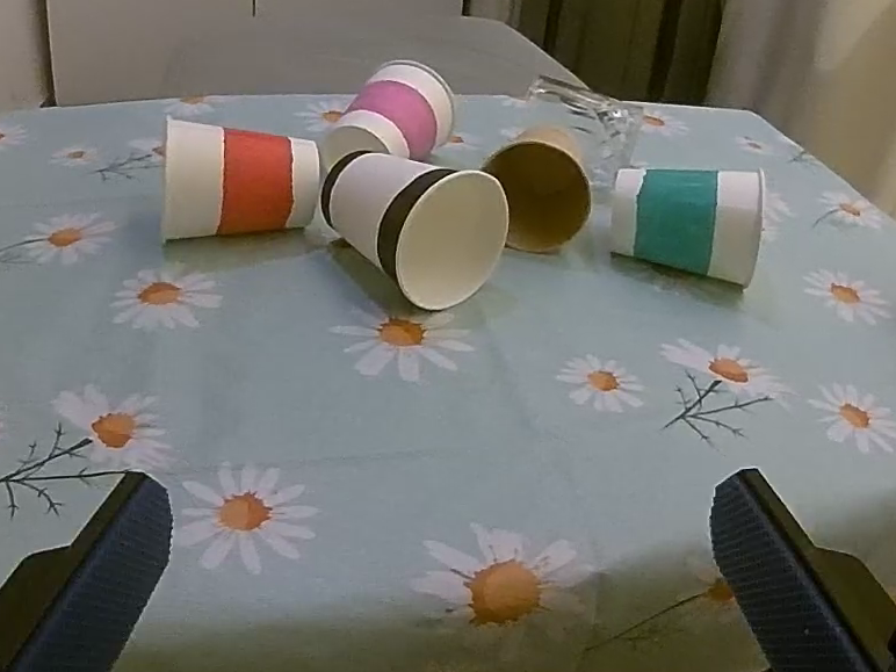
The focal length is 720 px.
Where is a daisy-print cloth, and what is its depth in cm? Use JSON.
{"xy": [327, 438], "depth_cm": 29.4}
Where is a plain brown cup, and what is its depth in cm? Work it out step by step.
Location: (542, 202)
Opposite edges: (525, 133), (559, 248)
Apparent span = √((559 − 525)² + (248 − 133)²) = 120 px
True span ≈ 7.3 cm
Distance from the camera = focal length × true span / apparent span = 720 × 7.3 / 120 = 43.8 cm
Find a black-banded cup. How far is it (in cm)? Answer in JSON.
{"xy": [420, 243], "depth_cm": 35.2}
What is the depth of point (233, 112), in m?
0.57
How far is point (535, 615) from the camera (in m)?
0.24
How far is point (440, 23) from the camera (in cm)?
102.7
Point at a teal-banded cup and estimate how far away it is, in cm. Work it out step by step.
Location: (687, 219)
Opposite edges: (681, 274), (689, 168)
Apparent span = √((689 − 681)² + (274 − 168)²) = 106 px
True span ≈ 6.3 cm
Distance from the camera = focal length × true span / apparent span = 720 × 6.3 / 106 = 42.8 cm
